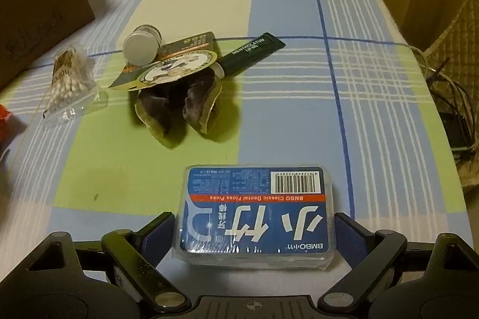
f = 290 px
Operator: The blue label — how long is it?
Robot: Looks like 6.7 cm.
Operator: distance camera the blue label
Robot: 13.1 cm.
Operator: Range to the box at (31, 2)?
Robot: Close to 23.0 cm.
